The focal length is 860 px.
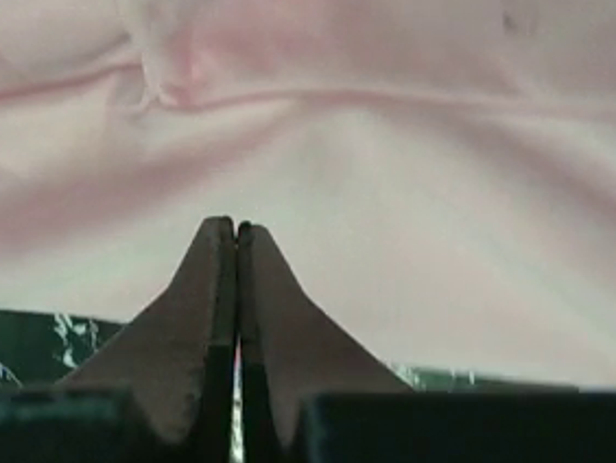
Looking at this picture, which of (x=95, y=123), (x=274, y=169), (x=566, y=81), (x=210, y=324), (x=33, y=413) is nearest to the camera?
(x=33, y=413)

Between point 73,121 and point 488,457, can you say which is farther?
point 73,121

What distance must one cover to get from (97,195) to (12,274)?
6.9 centimetres

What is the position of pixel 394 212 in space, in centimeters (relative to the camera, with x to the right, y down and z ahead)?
(2.2, -0.5, 22.2)

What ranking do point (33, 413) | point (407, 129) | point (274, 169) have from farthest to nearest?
point (274, 169) > point (407, 129) > point (33, 413)

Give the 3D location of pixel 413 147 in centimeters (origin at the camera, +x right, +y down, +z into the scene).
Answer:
(2.5, -2.1, 20.8)

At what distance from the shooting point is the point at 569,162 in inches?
7.55

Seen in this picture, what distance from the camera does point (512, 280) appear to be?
0.711 ft

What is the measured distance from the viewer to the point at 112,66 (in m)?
0.24

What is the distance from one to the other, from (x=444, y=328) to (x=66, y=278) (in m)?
0.14

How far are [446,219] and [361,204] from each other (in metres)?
0.02

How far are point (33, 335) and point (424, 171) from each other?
0.653ft

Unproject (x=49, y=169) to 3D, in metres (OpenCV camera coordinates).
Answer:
(-0.086, -0.021, 0.279)

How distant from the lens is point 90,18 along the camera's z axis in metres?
0.23

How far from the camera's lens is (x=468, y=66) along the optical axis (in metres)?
0.19

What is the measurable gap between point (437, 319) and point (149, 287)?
10.2 centimetres

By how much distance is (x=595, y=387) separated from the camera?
22.9 centimetres

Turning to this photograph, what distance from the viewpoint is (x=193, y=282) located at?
0.11 meters

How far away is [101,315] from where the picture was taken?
1.016 ft

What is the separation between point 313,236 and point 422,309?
3.5 centimetres

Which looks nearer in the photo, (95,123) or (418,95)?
(418,95)

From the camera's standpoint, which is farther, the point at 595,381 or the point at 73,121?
the point at 73,121

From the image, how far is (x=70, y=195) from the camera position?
0.28 m
